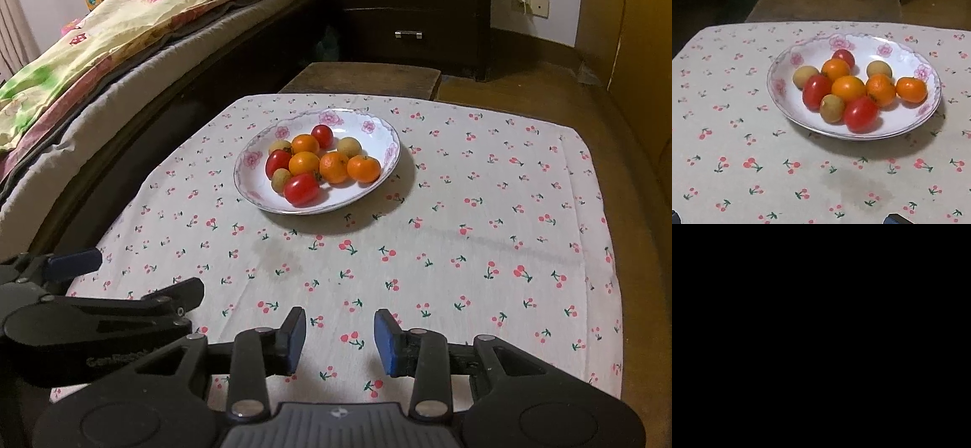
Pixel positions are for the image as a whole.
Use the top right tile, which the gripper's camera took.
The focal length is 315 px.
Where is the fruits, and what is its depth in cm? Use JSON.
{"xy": [848, 90], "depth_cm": 30.2}
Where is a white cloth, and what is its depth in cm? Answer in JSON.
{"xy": [827, 180], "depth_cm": 27.3}
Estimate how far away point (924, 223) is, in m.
0.234
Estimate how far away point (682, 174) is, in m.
0.290
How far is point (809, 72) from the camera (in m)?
0.331
